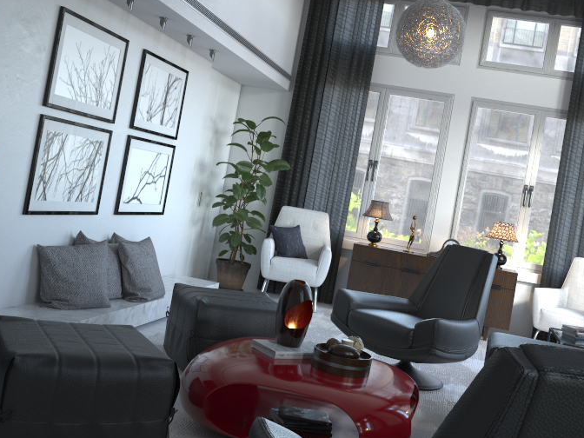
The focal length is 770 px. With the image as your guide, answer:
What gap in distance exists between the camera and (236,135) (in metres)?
7.41

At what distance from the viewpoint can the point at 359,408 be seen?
2848 mm

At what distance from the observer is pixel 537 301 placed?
617cm

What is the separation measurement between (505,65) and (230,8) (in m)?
2.83

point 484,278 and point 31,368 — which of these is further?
point 484,278

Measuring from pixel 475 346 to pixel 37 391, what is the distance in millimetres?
2723

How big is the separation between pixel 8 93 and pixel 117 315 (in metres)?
1.41

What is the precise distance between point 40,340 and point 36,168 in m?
1.64

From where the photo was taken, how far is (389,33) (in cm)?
708

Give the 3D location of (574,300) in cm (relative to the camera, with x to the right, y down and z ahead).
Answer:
(239, 69, 646)

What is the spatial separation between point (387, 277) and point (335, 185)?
1.01 metres

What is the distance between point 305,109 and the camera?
715cm

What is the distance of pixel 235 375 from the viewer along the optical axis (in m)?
2.96

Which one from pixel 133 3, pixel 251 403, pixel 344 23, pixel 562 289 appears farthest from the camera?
pixel 344 23

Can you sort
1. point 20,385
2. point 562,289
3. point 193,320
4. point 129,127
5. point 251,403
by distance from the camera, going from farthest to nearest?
point 562,289, point 129,127, point 193,320, point 251,403, point 20,385

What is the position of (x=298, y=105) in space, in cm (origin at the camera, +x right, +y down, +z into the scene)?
(6, -106, 718)

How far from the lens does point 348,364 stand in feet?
10.1

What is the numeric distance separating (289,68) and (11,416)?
5218 millimetres

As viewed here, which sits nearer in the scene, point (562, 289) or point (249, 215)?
point (562, 289)

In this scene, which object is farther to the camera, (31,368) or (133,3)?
(133,3)

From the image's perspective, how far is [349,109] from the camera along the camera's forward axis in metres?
7.05

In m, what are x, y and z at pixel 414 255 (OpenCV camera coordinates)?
(1.04, 0.31, 6.55)

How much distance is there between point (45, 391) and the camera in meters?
2.41
